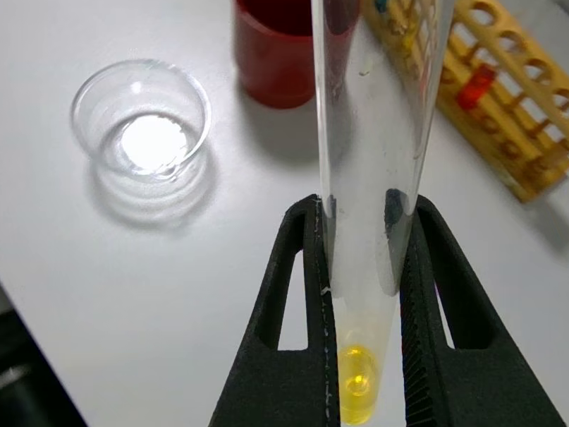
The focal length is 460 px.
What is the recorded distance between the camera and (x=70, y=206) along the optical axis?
327 millimetres

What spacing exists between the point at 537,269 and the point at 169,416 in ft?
0.973

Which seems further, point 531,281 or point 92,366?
point 531,281

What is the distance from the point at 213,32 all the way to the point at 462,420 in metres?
0.386

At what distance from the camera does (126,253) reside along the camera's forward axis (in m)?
0.320

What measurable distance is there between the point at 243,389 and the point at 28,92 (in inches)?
13.56

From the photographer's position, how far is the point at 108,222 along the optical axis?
0.327 metres

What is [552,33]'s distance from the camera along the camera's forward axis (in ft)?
1.503

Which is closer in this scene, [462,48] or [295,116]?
[295,116]

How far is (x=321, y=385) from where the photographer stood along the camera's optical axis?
84 millimetres

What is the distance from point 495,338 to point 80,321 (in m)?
0.276

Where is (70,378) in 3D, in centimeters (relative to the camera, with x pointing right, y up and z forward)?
(-13.0, -10.1, 28.7)

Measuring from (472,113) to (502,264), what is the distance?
132mm

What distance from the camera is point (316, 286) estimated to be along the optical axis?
0.358 ft

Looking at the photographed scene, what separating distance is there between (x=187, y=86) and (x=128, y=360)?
194mm

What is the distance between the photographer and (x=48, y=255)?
0.313 m

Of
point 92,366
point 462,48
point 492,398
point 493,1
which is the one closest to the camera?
point 492,398

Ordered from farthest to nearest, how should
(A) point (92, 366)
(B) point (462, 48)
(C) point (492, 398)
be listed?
(B) point (462, 48), (A) point (92, 366), (C) point (492, 398)

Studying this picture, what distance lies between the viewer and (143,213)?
33.3cm

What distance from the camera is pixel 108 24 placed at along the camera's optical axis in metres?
0.385

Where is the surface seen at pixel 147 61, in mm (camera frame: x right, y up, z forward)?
(-94, 105, 331)

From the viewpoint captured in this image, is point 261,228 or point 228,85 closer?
point 261,228

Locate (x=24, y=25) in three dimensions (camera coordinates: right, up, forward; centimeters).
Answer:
(-19.8, 14.4, 37.2)
